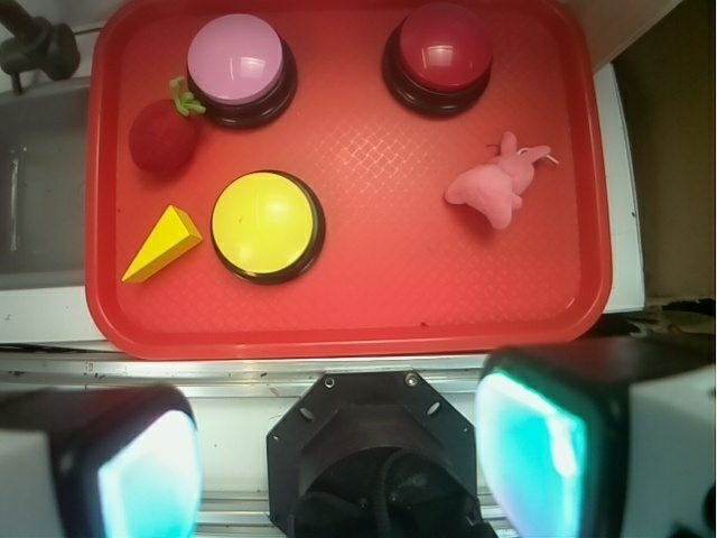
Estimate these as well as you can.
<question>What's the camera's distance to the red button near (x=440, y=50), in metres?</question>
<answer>0.264 metres</answer>
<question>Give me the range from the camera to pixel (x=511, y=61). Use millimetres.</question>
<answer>299 millimetres</answer>
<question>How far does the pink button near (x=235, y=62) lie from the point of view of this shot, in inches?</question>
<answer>10.4 inches</answer>
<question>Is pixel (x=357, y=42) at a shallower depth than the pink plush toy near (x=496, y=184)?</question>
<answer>no</answer>
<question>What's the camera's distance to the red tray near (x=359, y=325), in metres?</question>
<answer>0.289 metres</answer>
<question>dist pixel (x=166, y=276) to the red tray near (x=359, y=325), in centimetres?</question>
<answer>15.6 centimetres</answer>
